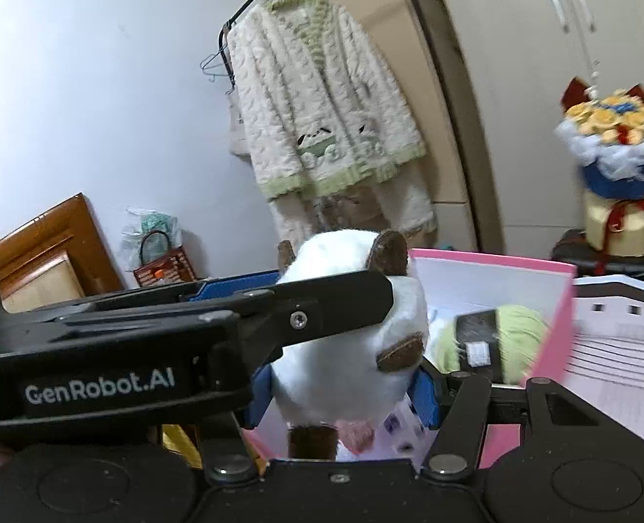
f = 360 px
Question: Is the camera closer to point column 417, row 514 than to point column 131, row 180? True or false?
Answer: true

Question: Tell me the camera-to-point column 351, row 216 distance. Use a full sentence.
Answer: The range from the camera to point column 351, row 216 is 159.8 cm.

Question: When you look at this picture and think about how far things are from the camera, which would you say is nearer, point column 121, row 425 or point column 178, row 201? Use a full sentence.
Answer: In this photo, of point column 121, row 425 and point column 178, row 201, the one closer to the camera is point column 121, row 425.

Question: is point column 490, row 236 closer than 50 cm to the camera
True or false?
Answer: false

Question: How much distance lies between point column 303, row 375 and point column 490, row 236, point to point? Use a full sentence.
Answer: Measured in 3D, the distance from point column 303, row 375 to point column 490, row 236 is 123.3 cm.

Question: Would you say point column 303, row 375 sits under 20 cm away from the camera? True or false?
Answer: true

